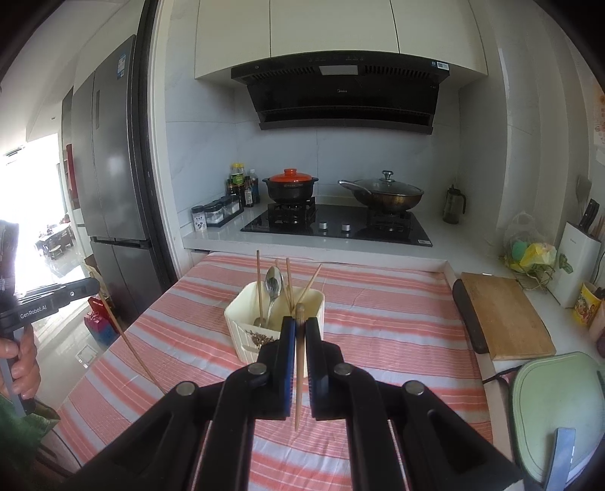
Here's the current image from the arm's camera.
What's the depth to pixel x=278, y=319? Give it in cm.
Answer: Depth: 47 cm.
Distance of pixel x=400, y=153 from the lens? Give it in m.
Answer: About 1.04 m from the camera.
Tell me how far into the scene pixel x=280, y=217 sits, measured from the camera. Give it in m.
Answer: Depth: 1.01 m.
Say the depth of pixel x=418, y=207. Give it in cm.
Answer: Looks like 114 cm.
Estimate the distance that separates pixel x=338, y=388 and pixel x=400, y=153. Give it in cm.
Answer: 126 cm or so.
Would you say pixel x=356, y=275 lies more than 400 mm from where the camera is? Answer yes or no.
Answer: yes
